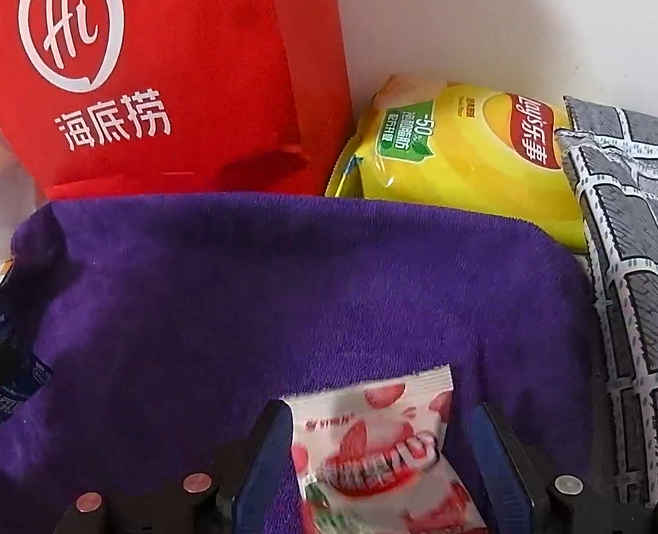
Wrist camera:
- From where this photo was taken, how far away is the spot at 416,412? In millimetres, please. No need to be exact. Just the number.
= 128
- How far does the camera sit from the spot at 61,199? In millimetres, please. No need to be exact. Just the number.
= 231
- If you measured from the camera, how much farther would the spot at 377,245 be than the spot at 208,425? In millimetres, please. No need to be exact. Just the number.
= 25
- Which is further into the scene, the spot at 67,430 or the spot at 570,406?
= spot at 67,430
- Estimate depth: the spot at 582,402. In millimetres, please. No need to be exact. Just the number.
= 104
